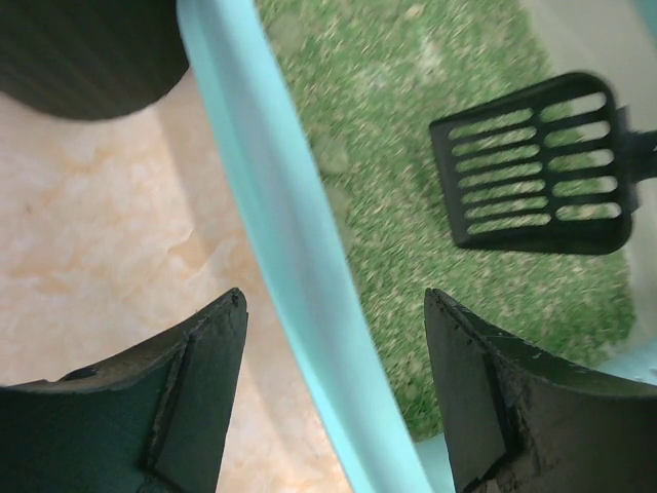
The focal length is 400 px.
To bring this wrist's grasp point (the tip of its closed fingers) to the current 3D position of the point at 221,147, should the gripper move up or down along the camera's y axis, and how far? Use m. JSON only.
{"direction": "up", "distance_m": 0.084}

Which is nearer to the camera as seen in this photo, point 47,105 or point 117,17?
point 117,17

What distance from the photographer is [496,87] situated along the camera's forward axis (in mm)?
361

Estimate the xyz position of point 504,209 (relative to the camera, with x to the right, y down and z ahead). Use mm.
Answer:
(116, -26, 272)

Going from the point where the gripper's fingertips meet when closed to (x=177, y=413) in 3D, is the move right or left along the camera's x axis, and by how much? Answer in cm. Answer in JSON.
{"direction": "left", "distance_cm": 3.4}

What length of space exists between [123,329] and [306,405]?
0.522 ft

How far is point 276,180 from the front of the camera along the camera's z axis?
0.199 m

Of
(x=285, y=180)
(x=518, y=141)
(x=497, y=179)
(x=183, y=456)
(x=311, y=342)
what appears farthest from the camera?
(x=497, y=179)

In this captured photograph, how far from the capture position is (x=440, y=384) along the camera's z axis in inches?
4.91

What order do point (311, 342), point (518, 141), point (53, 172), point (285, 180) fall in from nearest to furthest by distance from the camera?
1. point (285, 180)
2. point (311, 342)
3. point (518, 141)
4. point (53, 172)

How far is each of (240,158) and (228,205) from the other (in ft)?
0.306

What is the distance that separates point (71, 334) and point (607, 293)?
45.8 centimetres

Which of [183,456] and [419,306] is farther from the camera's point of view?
[419,306]

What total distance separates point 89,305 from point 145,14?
8.54 inches

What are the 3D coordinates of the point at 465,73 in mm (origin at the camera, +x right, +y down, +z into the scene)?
(121, -159, 365)

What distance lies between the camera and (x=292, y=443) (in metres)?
0.324

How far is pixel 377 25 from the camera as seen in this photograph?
0.351 m

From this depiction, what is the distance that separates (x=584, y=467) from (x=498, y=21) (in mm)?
413

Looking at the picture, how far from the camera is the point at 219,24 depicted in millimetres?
206

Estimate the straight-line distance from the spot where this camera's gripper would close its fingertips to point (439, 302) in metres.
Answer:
0.040

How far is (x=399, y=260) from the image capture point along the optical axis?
31.8 cm

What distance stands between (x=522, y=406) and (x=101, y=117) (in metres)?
0.362

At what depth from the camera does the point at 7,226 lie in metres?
0.314

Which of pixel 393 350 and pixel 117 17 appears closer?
pixel 117 17

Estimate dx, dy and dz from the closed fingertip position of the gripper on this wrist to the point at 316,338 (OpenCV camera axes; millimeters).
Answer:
(-10, 29, 65)

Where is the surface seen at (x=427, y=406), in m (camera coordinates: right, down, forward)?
(0.078, 0.132, 0.331)

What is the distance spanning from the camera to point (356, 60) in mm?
356
